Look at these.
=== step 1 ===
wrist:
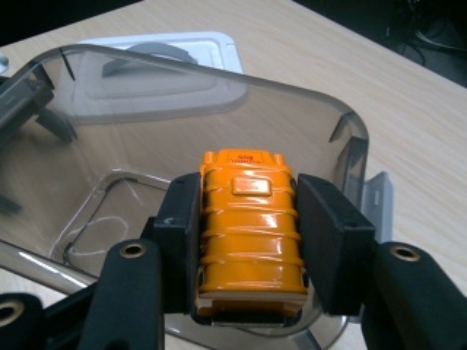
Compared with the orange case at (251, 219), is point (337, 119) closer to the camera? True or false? False.
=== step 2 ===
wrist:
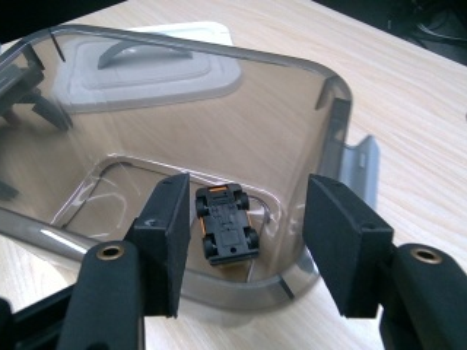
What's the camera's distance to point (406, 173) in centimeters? 31.3 cm.
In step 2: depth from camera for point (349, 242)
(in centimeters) 7.4 cm.
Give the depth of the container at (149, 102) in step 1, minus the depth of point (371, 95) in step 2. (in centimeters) -11.9 cm.
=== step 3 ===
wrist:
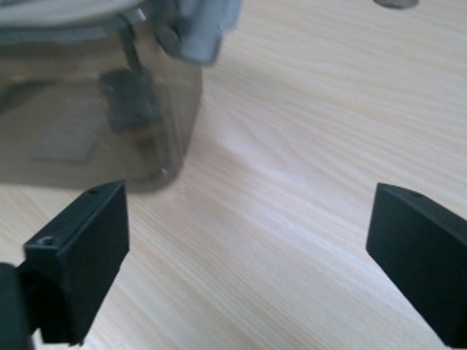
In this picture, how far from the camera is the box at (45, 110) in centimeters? 27.0 cm.
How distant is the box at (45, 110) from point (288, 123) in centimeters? 21.0 cm.
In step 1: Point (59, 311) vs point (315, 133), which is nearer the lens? Point (59, 311).
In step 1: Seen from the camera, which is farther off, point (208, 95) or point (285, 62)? Point (285, 62).
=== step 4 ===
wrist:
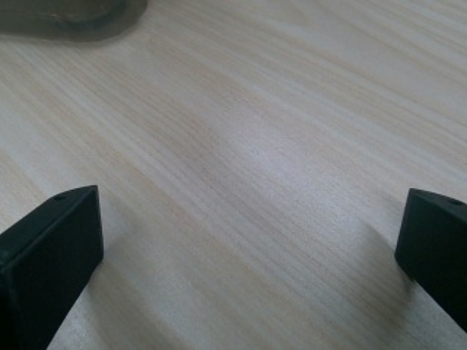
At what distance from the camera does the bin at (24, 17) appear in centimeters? 14.3 cm.
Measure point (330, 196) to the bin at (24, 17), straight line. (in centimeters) 15.8 cm.
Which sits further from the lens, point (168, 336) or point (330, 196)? Point (330, 196).
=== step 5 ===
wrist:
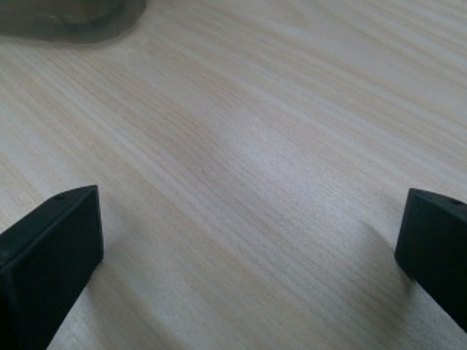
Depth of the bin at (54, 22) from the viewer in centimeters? 14.2 cm.
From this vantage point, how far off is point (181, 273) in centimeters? 9.5 cm.
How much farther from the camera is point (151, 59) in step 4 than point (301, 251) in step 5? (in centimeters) 3.5 cm.
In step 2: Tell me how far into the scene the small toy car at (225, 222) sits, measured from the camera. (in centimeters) 24.3 cm.
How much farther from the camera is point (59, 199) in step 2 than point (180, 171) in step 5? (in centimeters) 17.8 cm.
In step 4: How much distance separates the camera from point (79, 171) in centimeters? 10.9 cm.
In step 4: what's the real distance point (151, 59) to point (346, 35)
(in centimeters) 8.9 cm.
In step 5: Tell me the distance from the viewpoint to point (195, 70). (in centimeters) 13.3 cm.
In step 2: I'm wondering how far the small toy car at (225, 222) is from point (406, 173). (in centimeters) 19.0 cm.
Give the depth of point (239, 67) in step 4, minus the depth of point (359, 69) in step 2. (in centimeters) -27.3 cm.
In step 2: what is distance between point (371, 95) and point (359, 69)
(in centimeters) 5.1 cm.
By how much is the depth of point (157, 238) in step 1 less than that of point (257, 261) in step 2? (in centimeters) 18.6 cm.
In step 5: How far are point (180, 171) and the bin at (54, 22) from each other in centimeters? 10.0 cm.
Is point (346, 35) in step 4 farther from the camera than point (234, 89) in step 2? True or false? False.
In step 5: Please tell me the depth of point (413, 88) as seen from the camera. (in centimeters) 13.4 cm.
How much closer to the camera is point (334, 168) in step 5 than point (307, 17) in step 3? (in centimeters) 22.6 cm.
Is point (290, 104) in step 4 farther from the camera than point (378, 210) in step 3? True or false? True.
